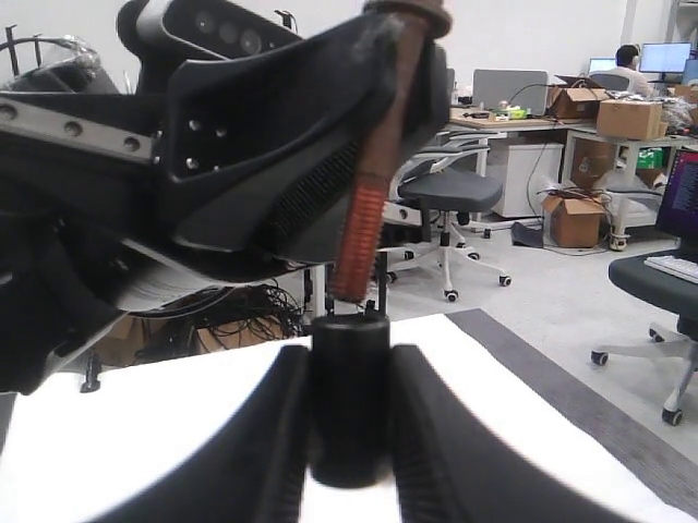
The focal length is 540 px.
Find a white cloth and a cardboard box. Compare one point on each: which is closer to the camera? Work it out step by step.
White cloth: pixel (151, 414), depth ≈ 63.4 cm
Cardboard box: pixel (634, 120), depth ≈ 305.0 cm
Compare the depths: 63.4 < 305.0
Answer: white cloth
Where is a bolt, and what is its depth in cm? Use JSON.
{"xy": [73, 130], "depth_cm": 16.0}
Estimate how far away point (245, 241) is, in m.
0.163
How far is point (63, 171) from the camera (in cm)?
15.7
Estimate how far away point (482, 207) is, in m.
2.561
